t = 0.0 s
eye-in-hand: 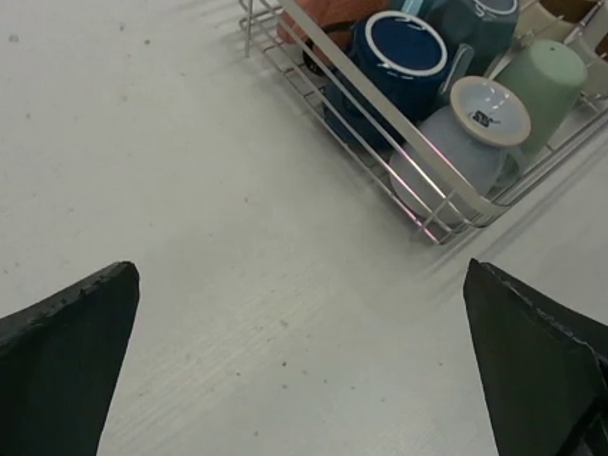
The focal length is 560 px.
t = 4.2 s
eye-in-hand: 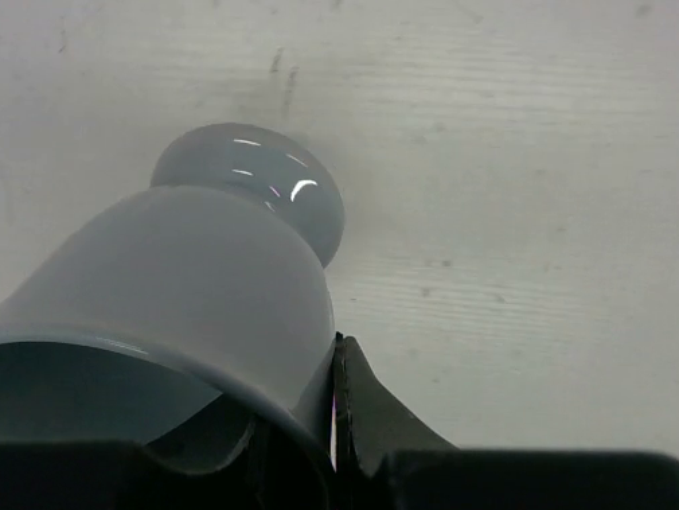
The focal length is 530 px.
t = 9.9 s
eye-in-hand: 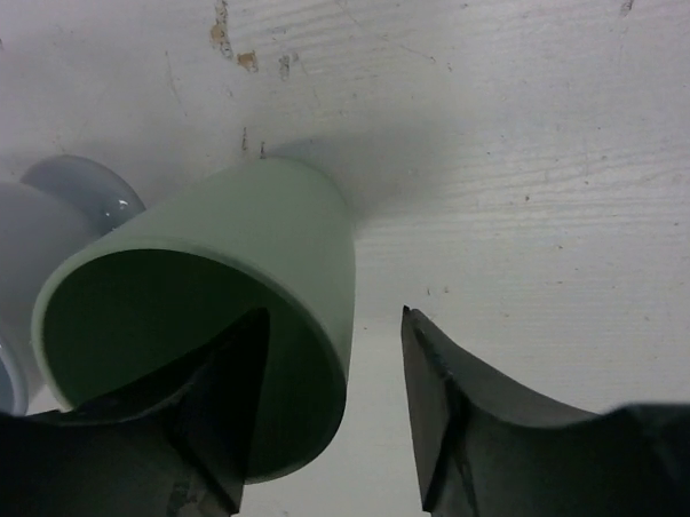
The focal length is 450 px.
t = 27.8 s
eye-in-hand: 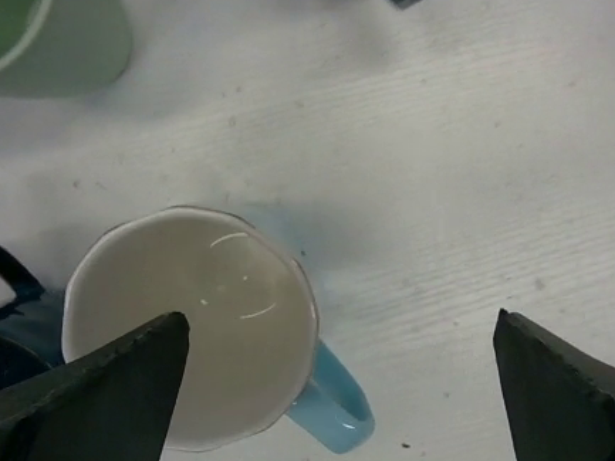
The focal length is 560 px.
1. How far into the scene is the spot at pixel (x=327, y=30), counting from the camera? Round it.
28 cm.
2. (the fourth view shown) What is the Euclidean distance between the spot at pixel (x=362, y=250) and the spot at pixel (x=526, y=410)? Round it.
17 cm.
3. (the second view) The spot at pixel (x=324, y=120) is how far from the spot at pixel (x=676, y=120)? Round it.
15 cm.
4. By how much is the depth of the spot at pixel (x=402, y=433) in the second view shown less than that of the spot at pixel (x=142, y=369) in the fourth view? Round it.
5 cm.
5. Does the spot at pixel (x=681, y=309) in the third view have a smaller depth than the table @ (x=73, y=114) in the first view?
Yes.
